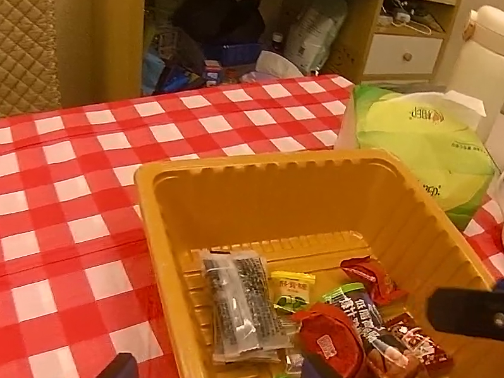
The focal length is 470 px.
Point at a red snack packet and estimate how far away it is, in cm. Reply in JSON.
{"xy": [364, 268], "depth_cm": 33.9}
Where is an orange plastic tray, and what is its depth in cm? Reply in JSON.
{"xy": [308, 211], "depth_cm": 36.9}
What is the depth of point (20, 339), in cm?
28.3
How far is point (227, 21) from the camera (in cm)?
114.0
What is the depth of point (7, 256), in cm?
32.8
